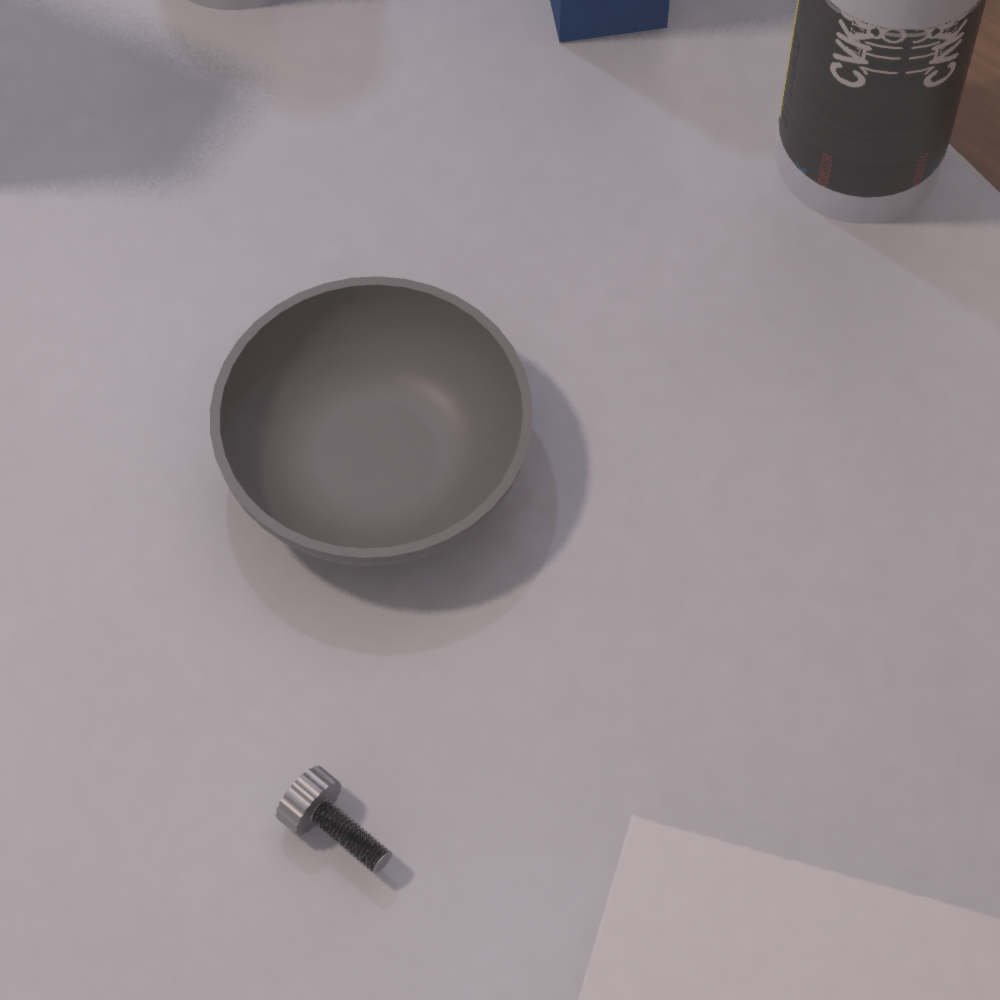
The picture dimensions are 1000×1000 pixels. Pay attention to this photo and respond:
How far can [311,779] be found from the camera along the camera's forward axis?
0.721 meters

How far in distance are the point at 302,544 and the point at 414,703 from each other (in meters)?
0.057

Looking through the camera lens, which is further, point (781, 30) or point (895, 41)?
point (781, 30)

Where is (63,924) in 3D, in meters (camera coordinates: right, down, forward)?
(-0.122, 0.119, 0.720)

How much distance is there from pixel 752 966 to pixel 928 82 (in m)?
0.273

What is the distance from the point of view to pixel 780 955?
66.7 cm

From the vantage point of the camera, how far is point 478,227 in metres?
0.829

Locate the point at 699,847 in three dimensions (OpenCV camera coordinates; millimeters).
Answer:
(53, 92, 680)

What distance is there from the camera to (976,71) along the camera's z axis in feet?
2.823

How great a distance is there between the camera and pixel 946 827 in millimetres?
733

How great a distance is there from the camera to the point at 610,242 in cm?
82.6

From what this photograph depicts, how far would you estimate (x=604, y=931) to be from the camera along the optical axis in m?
0.670

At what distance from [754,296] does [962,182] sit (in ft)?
0.270

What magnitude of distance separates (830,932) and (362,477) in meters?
0.208

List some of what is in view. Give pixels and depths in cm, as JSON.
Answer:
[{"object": "bolt", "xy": [321, 811], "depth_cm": 72.2}]

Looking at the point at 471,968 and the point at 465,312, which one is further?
the point at 465,312

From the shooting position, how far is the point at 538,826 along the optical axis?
0.733 meters

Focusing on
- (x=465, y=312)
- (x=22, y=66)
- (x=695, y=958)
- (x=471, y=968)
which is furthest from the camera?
(x=22, y=66)
